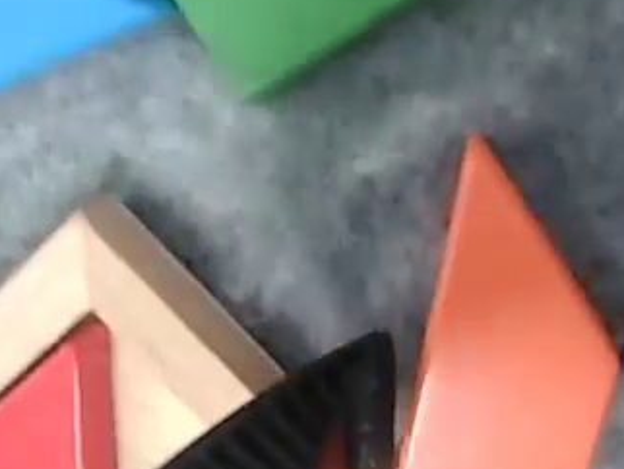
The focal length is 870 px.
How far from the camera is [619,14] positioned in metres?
0.097

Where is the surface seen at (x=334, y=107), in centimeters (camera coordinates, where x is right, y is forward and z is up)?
(0.3, 11.1, 1.6)

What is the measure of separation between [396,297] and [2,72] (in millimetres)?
56

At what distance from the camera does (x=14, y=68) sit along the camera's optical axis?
113mm

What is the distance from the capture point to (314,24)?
3.91 inches

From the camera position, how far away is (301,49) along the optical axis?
0.101 metres

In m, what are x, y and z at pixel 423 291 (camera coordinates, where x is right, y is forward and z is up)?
(0.015, 0.117, -0.008)

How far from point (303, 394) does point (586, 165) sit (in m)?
0.045

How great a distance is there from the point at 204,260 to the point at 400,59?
39mm

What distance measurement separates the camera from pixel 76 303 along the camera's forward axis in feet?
0.399

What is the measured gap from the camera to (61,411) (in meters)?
0.131

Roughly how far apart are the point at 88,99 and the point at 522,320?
6.3 centimetres

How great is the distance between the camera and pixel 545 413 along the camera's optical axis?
113 mm

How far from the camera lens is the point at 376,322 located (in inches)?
4.82

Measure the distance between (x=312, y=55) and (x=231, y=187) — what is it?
0.97 inches

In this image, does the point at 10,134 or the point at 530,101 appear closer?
the point at 530,101

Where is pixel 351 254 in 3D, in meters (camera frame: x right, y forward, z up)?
(0.005, 0.117, -0.003)

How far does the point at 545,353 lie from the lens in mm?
110

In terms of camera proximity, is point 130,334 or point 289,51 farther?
point 130,334
